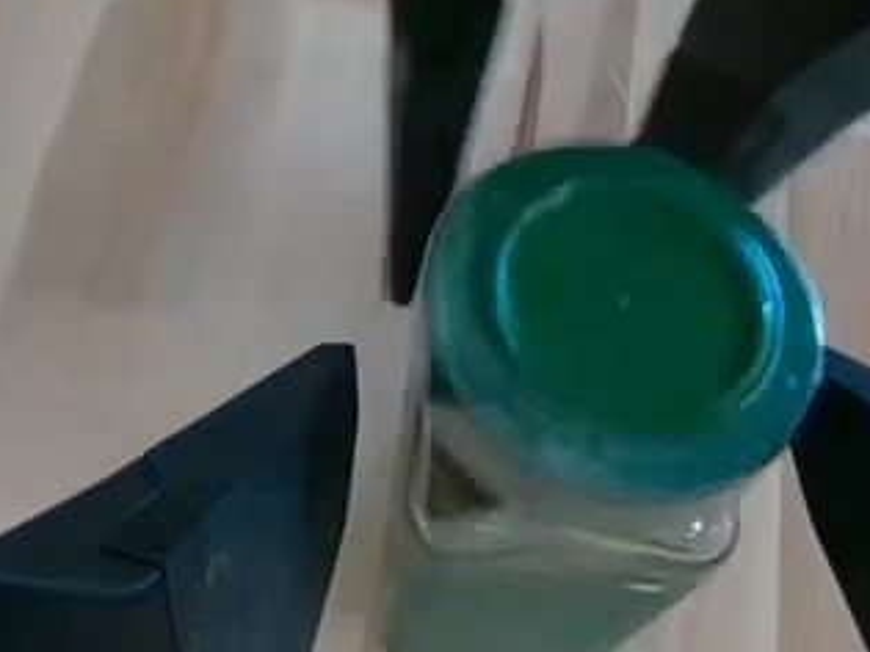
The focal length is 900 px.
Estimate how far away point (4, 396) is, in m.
0.185
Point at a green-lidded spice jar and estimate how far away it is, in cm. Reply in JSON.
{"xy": [620, 324], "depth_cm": 9.4}
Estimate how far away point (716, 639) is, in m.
0.190
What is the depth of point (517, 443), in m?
0.087
